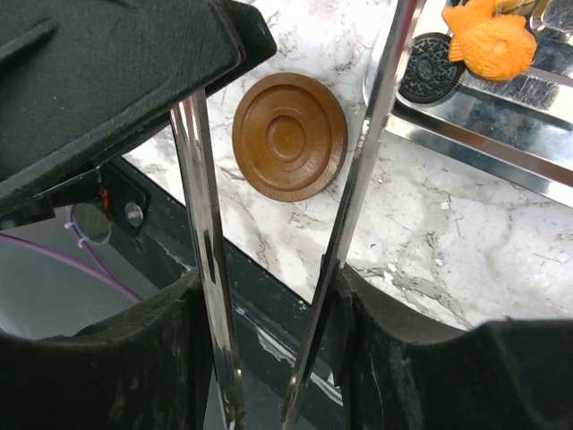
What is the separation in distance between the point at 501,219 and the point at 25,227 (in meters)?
0.673

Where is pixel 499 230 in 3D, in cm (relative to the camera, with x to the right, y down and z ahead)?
(15.2, 1.0, 25.2)

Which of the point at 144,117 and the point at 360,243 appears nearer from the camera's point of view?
the point at 144,117

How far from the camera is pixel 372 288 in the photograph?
101 mm

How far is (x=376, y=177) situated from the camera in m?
0.285

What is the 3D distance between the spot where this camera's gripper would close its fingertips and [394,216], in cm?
16.6

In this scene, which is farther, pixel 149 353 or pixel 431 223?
pixel 431 223

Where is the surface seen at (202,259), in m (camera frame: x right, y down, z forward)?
(-0.024, 0.012, 0.097)

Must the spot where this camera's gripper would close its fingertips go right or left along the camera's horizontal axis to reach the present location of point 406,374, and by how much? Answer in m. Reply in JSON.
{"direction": "right", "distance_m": 0.024}

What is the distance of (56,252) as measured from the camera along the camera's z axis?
530 mm

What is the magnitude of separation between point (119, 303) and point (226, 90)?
35.0cm

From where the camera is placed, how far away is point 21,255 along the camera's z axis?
61.8 cm

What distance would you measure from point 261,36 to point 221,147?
10.63 inches

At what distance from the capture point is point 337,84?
0.281 metres

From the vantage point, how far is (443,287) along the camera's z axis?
28.1 cm

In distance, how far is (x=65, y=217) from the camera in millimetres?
510

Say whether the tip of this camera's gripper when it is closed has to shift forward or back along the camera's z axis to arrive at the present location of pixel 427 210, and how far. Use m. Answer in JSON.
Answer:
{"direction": "forward", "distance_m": 0.123}

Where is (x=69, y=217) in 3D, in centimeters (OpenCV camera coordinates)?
(-31.7, 0.1, 50.6)

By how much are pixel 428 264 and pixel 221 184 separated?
211 millimetres

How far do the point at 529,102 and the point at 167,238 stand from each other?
37.2 centimetres

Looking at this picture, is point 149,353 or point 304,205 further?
point 304,205

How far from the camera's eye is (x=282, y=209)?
0.336 metres

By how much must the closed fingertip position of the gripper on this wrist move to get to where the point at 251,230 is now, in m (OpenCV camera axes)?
(-0.031, -0.004, 0.211)

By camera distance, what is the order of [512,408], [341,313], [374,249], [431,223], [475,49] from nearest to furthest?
1. [512,408]
2. [341,313]
3. [475,49]
4. [431,223]
5. [374,249]

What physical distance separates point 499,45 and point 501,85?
0.035 metres

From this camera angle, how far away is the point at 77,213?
1.641ft

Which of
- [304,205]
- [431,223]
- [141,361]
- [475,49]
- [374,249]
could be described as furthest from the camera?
[304,205]
